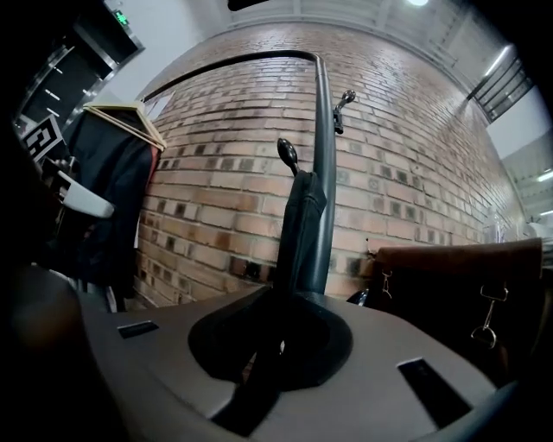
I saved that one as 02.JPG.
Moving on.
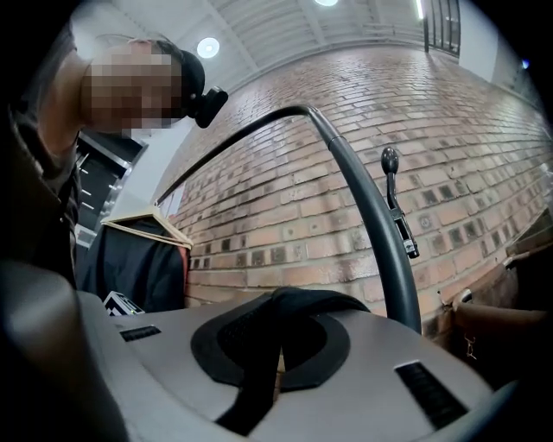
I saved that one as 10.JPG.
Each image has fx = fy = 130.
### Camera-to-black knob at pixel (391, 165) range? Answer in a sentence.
The black knob at pixel (391, 165) lies at roughly 0.102 m from the camera.

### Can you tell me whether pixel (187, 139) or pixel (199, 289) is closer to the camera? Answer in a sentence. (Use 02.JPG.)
Measured from the camera, the closer of pixel (187, 139) and pixel (199, 289) is pixel (199, 289).

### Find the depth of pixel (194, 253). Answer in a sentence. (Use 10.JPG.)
The camera sees pixel (194, 253) at a depth of 0.564 m.

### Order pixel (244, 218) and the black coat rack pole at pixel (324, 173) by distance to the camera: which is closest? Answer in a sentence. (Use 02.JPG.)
Comparing pixel (244, 218) and the black coat rack pole at pixel (324, 173), the smaller distance from the camera belongs to the black coat rack pole at pixel (324, 173).

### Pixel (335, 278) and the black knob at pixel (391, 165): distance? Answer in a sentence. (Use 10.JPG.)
The straight-line distance between pixel (335, 278) and the black knob at pixel (391, 165) is 0.272 m.

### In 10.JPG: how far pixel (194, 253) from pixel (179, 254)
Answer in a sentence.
A straight line from pixel (194, 253) to pixel (179, 254) would be 0.077 m long.

